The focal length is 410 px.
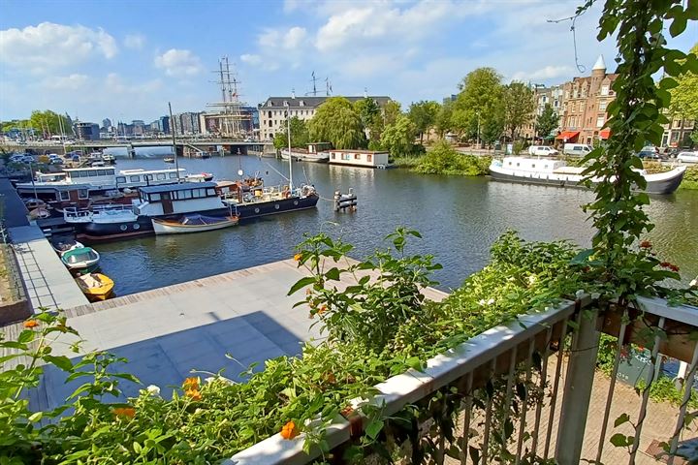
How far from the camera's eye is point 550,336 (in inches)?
58.3

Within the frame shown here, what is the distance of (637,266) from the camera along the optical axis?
1576 mm

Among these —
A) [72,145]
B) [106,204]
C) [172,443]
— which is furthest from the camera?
[72,145]

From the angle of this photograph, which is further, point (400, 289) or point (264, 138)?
point (264, 138)

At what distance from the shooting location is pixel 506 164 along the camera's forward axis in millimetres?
27906

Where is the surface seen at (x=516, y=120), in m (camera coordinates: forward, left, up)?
(39.44, -16.20, 10.85)

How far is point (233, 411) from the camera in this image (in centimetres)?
95

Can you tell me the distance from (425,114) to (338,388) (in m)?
48.0

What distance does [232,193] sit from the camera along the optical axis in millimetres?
22328

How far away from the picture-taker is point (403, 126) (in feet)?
129

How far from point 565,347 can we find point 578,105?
44317 mm

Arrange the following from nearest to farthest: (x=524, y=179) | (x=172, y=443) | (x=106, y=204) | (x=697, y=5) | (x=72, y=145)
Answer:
(x=172, y=443) → (x=697, y=5) → (x=106, y=204) → (x=524, y=179) → (x=72, y=145)

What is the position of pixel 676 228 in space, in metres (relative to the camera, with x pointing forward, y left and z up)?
(15.87, -12.75, 0.17)

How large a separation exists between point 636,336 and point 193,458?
1552mm

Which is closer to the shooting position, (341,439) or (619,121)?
(341,439)

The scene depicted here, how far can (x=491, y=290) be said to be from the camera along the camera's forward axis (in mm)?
1845

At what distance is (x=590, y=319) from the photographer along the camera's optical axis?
1.52 meters

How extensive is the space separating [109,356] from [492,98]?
44410 mm

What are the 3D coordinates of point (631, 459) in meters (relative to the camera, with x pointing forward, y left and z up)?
(1.50, -1.04, -0.84)

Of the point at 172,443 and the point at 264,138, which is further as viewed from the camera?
the point at 264,138

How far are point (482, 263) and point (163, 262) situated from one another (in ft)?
35.2

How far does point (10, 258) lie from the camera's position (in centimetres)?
1145

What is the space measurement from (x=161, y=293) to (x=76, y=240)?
33.7ft
